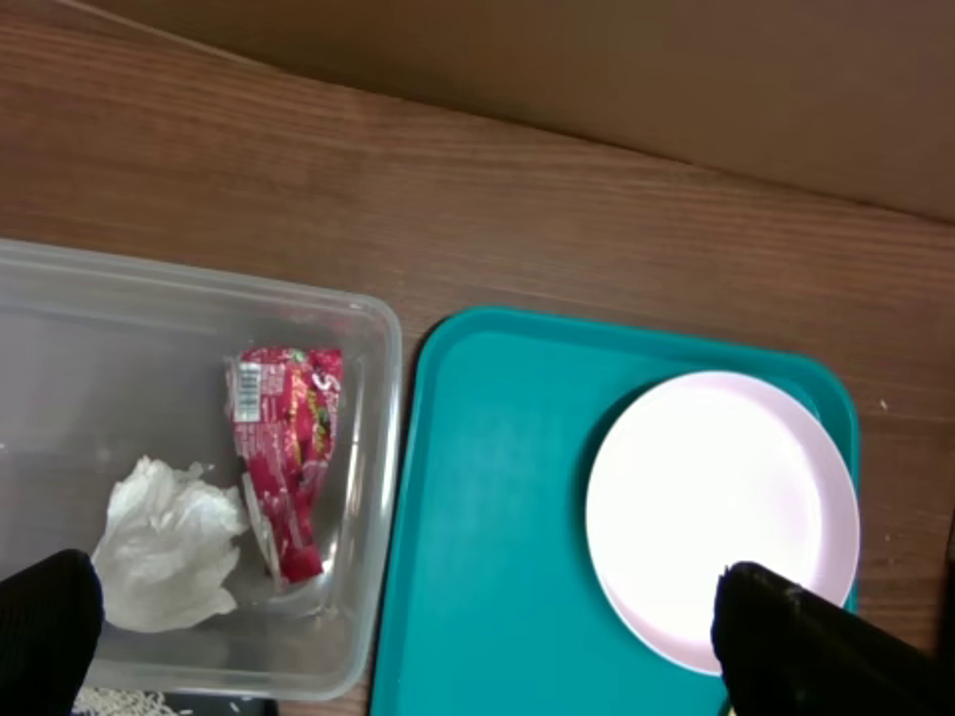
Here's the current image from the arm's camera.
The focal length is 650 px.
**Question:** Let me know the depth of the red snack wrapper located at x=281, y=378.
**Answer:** It's about 14.8 inches away.

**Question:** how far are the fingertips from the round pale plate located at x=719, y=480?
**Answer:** The fingertips are 15.6 inches from the round pale plate located at x=719, y=480.

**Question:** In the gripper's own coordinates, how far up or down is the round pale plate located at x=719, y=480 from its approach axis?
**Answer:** For the arm to point straight at the round pale plate located at x=719, y=480, its up/down shift in the gripper's own frame is 7.5 inches down.

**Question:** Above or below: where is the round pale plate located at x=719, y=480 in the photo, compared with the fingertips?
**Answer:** The round pale plate located at x=719, y=480 appears above the fingertips in the photo.

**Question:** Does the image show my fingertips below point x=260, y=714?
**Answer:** No.

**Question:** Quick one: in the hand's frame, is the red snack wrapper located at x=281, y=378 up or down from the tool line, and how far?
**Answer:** For the arm to point straight at the red snack wrapper located at x=281, y=378, its up/down shift in the gripper's own frame is 4.1 inches down.

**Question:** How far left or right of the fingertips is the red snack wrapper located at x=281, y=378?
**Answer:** About 2.9 inches left.

